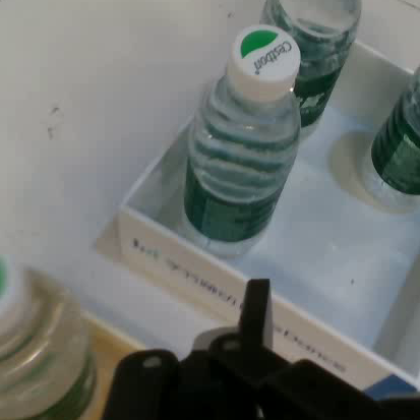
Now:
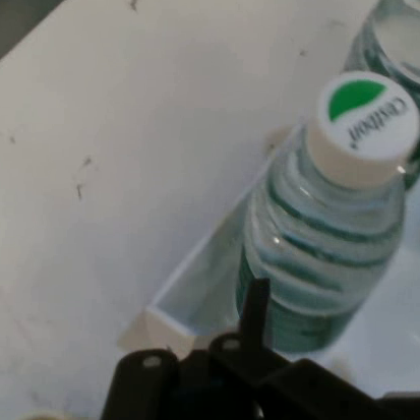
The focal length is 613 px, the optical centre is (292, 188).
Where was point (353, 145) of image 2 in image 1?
[256, 72]
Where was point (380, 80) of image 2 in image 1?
[275, 30]
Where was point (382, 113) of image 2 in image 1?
[276, 51]
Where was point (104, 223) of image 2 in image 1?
[72, 156]
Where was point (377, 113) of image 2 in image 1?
[273, 51]
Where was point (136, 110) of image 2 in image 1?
[91, 65]
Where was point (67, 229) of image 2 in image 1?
[43, 162]
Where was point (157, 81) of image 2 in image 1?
[107, 41]
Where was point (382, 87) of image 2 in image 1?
[276, 35]
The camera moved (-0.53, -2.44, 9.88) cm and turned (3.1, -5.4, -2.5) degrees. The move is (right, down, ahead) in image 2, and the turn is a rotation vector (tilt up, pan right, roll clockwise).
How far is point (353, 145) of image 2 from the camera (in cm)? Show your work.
Match in image 1: (256, 72)
Lens distortion: small
Without the rotation = (256, 72) rotated by (-3.1, 5.4, 2.5) degrees = (318, 106)
Parallax in y = 106 - 145 = -39 px
Pixels from centre = 106 - 188 = -82 px
Depth = (focal length * move down - pixels from centre * move ahead) / parallax = (613 * (-2.44) - (-82) * 9.88) / (-39) = (-1495.72 - (-810.16)) / (-39) = -685.56 / (-39) = 17.6 cm
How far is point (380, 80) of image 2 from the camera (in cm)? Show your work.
Match in image 1: (275, 30)
Lens distortion: small
Without the rotation = (275, 30) rotated by (-3.1, 5.4, 2.5) degrees = (339, 65)
Parallax in x = 339 - 380 = -41 px
Pixels from centre = 339 - 292 = 47 px
Depth = (focal length * move right - pixels from centre * move ahead) / parallax = (613 * (-0.53) - 47 * 9.88) / (-41) = (-324.89 - 464.36) / (-41) = -789.25 / (-41) = 19.2 cm
